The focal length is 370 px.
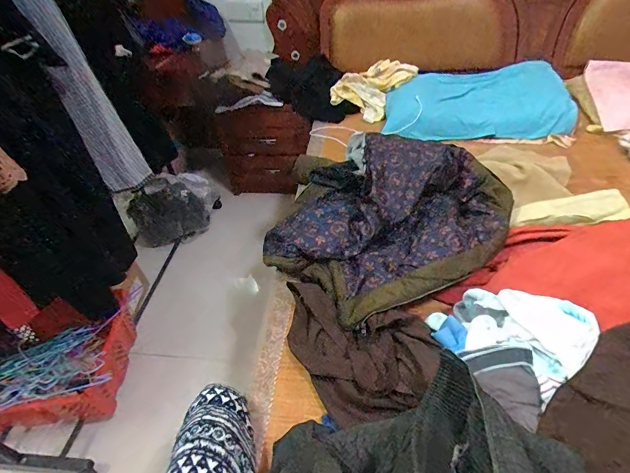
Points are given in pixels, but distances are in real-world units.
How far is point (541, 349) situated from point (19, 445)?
52.72 inches

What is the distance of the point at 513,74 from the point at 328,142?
791mm

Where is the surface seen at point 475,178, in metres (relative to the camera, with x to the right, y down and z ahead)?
(0.395, -0.141, 0.905)

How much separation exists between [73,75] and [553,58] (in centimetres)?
169.2

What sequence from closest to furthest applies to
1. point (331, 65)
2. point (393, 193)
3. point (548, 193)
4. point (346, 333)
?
point (346, 333) < point (393, 193) < point (548, 193) < point (331, 65)

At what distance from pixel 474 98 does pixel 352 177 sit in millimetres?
700

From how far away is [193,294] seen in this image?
1.896 meters

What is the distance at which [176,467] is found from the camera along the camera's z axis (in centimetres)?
53.7

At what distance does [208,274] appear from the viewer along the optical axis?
1918 millimetres

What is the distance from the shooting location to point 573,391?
570 millimetres

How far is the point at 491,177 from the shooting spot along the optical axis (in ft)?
2.976

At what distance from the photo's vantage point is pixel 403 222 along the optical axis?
884 mm

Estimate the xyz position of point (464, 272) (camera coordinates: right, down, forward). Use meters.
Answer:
(0.308, 0.074, 0.758)

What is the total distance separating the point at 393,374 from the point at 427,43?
57.64 inches

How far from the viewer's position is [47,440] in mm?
1042

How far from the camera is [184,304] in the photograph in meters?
1.873

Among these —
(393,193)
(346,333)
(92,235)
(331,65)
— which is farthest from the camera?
(331,65)

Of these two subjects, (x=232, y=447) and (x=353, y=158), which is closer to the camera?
(x=232, y=447)

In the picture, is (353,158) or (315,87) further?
(315,87)

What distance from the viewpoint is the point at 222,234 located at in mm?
1797

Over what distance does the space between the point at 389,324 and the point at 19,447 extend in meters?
1.094

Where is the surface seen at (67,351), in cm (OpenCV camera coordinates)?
(-70.4, 32.8, 104.8)

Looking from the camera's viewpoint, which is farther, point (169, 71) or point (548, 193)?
point (169, 71)
